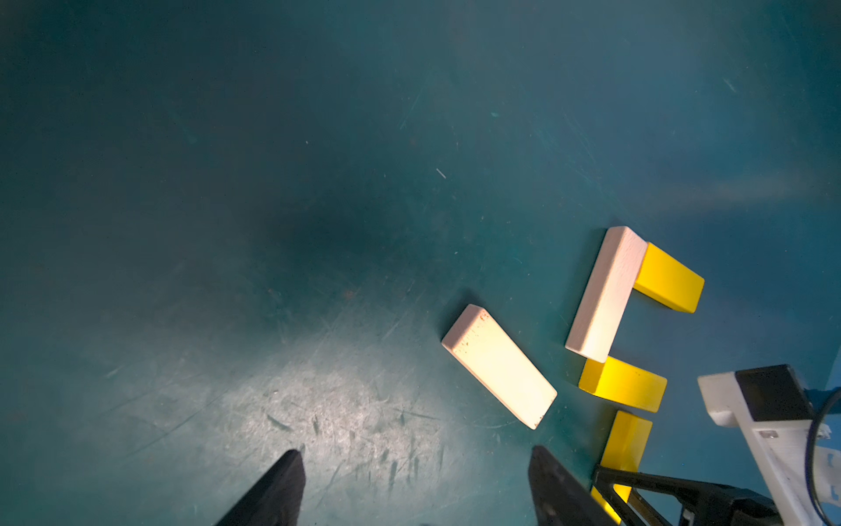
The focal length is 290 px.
Along the gripper's pointing direction, the yellow bar seen at 667,282 lies ahead of the fingertips by 0.13 meters.
From the hand's current position, the yellow bar seen at 667,282 is to the right.
